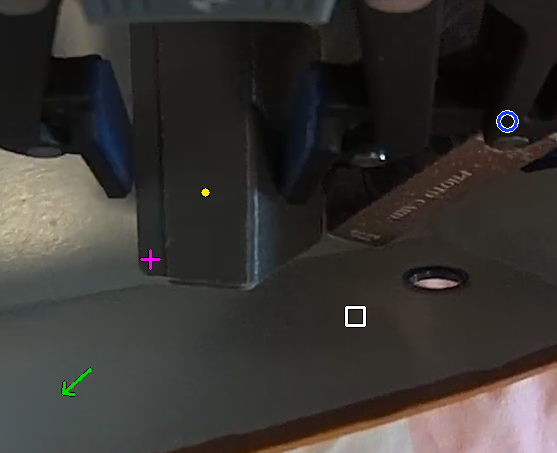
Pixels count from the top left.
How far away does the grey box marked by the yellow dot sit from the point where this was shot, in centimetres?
Around 14.1 cm.
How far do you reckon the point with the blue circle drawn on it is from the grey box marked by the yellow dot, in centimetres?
Around 7.1 cm.
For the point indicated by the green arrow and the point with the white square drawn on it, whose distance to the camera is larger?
The point with the white square drawn on it.
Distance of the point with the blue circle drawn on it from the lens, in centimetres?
Around 8.9 cm.
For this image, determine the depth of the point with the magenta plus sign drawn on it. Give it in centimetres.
Around 14.8 cm.
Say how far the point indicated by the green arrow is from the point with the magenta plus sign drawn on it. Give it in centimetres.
Around 3.9 cm.
